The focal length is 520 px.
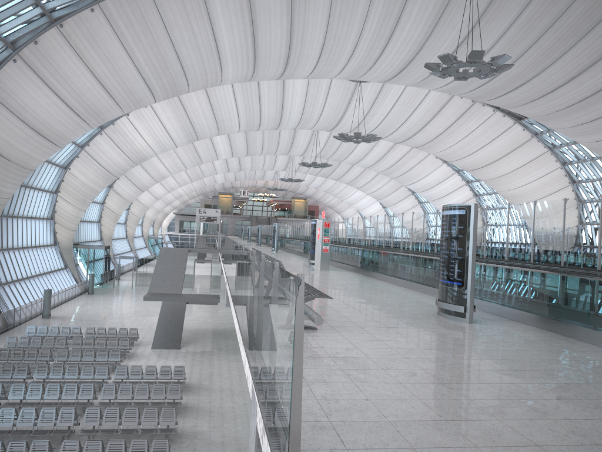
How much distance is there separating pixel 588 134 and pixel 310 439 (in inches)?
1564

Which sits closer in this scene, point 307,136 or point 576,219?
point 576,219

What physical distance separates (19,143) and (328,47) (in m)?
17.6

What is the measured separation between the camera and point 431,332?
7.20 m

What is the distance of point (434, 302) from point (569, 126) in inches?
1259

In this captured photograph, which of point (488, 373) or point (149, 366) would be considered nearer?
point (488, 373)

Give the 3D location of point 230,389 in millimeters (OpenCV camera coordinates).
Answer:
(-2768, 6428, 20543)

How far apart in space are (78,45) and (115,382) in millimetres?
15876

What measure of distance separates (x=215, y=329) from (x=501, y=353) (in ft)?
92.2

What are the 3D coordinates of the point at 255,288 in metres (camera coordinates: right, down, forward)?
(-0.41, 0.56, 4.71)

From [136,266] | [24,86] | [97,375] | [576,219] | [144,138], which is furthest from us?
[136,266]

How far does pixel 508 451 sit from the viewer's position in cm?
318

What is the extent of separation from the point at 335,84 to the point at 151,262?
24.9m

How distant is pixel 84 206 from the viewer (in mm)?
47432

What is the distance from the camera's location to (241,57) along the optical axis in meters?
29.5

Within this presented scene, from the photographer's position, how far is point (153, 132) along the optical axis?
44889 mm

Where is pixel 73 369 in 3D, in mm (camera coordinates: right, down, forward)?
(-8633, 5439, 19808)

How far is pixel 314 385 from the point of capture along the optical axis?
4.36 metres

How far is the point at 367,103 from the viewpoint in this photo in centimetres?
4640

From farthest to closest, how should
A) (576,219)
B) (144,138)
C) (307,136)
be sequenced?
(307,136) → (144,138) → (576,219)

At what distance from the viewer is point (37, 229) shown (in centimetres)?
4123

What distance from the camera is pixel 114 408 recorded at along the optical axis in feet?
50.2

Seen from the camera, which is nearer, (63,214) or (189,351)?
(189,351)
